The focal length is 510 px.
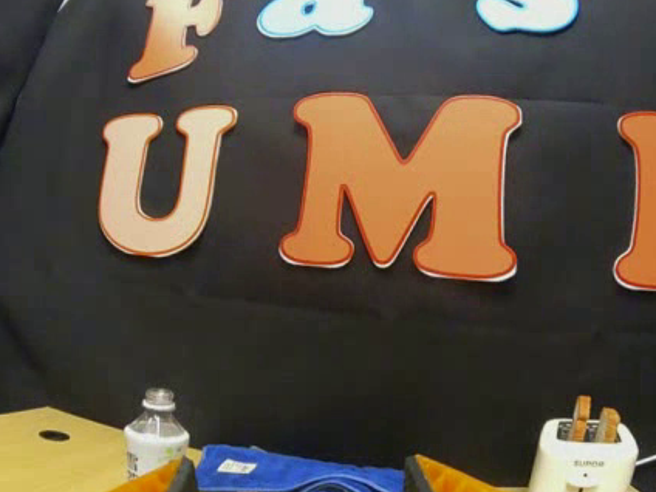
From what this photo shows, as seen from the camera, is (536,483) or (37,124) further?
(37,124)

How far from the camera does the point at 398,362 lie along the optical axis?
70.2 centimetres

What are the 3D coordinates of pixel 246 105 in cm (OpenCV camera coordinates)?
(-14.3, -28.5, 84.5)

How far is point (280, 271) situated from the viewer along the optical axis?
765 millimetres

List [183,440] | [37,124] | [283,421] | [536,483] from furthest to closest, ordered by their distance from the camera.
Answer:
[37,124] > [283,421] > [536,483] > [183,440]

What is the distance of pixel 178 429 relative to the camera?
1.338ft

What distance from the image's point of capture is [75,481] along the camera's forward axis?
0.55 m

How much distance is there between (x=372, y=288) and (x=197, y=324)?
0.30m

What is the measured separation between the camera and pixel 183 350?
0.79 meters

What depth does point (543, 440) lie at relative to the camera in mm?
510

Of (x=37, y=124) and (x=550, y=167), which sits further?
(x=37, y=124)

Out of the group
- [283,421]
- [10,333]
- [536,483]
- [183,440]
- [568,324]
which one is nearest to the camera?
[183,440]

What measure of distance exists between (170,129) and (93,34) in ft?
1.61

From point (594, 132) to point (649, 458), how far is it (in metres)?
0.57

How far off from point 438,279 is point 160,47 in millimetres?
800

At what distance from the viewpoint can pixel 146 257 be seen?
83.1cm

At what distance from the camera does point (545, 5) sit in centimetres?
72.3

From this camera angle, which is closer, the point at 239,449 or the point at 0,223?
the point at 239,449

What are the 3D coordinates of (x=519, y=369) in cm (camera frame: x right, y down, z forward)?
(27.6, 19.9, 65.1)

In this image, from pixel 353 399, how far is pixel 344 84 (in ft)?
1.91

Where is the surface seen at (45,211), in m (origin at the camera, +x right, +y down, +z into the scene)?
(-0.592, -0.084, 0.915)

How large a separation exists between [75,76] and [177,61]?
0.31 meters

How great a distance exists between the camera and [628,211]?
0.62 metres
